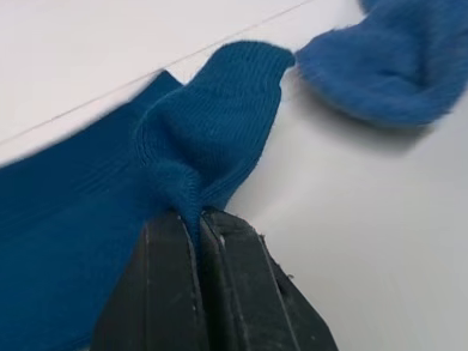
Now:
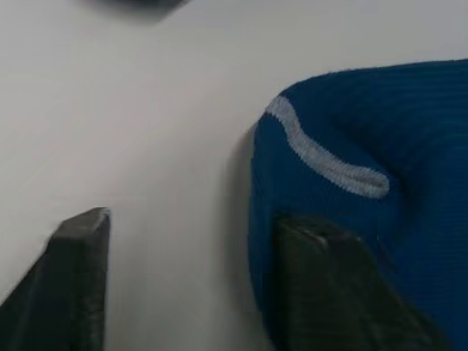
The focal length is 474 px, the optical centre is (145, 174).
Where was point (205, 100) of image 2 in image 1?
out of view
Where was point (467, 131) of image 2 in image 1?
out of view
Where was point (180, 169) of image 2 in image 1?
out of view
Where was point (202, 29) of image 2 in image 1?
[456, 162]
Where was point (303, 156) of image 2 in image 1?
out of view
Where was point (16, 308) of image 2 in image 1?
on the gripper
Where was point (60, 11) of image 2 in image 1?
[302, 140]
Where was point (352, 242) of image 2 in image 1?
on the gripper
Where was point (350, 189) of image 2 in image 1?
out of view
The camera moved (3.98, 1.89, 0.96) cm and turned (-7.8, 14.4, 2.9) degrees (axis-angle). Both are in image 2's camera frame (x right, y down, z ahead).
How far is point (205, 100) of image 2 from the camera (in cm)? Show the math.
Match in image 1: out of view, so can't triangulate
Depth by eye ≈ 13.7 cm
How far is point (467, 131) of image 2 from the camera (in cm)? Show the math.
Match in image 1: out of view, so can't triangulate
Depth by eye ≈ 11.3 cm
